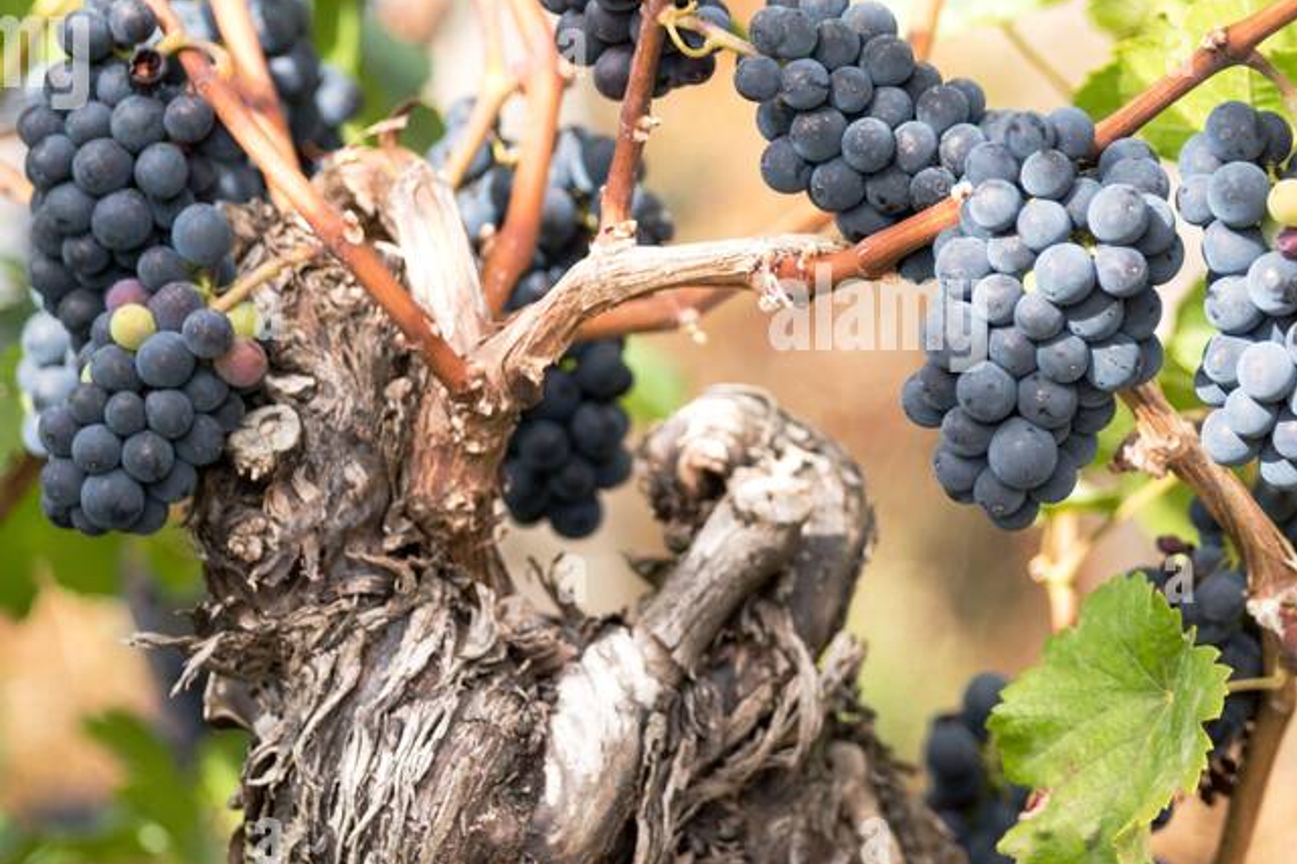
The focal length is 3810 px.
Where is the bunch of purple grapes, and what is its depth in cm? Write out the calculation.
Position in the image: (579, 377)
Edge pixels: (557, 136), (579, 535)
Size in the image = sqrt((579 - 557)^2 + (535 - 136)^2) = 400 px
Real size: about 12.5 cm
Distance = focal length * real size / size in the image = 3810 * 12.5 / 400 = 119.1 cm
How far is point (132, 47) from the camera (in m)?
1.087
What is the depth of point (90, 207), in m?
1.079
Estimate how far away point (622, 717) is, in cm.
105.6
